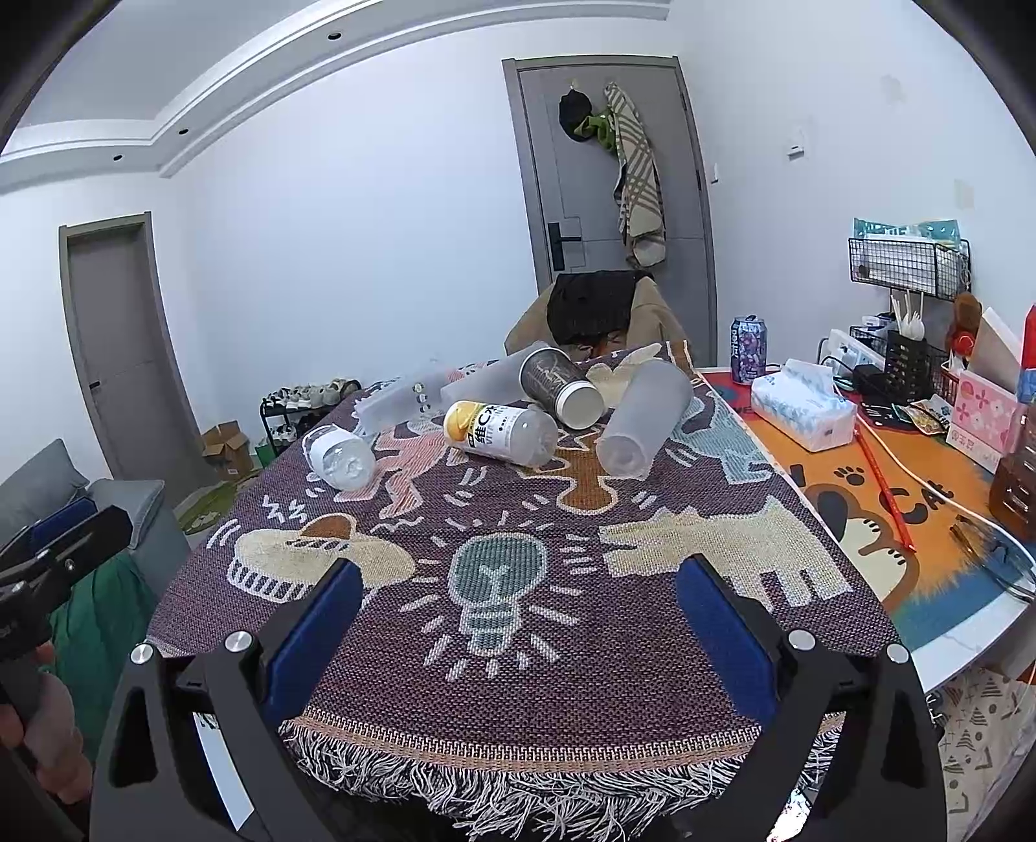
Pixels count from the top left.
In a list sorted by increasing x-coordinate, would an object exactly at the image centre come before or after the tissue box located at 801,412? before
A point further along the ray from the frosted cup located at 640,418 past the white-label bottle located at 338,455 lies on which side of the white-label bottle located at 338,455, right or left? left
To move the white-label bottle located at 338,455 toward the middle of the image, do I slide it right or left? right
